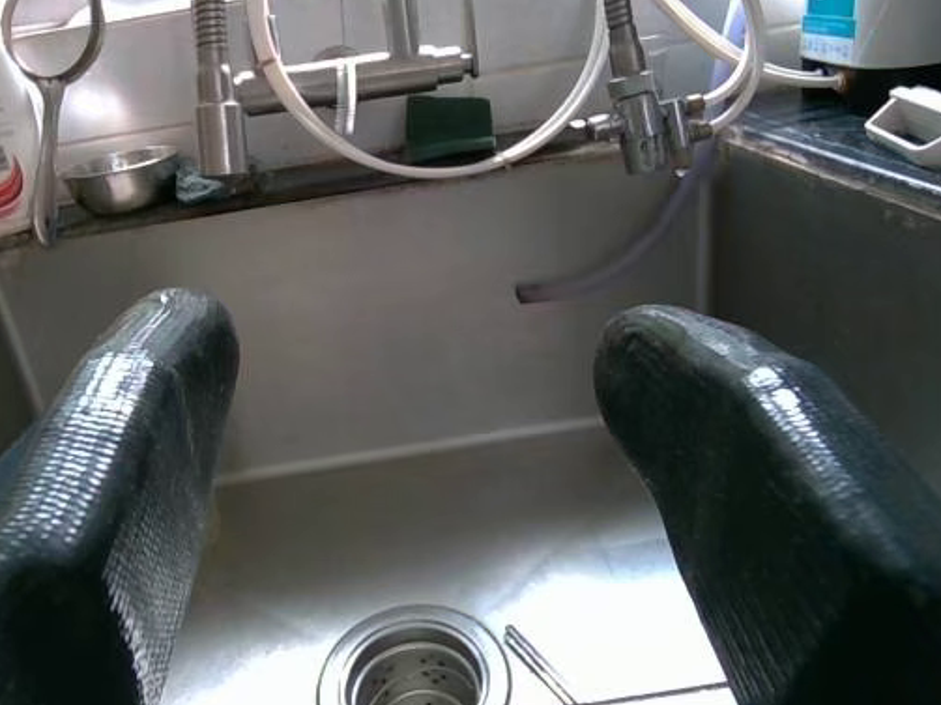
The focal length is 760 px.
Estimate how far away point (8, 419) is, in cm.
52.6
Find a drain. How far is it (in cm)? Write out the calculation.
Location: (418, 666)
Endpoints: (320, 682), (502, 653)
Apparent span = √((502 - 320)² + (682 - 653)²) = 184 px
Actual span ≈ 10.4 cm
Depth = focal length · actual span / apparent span = 760 · 10.4 / 184 = 43.0 cm
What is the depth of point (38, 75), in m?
0.520
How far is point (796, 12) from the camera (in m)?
0.503
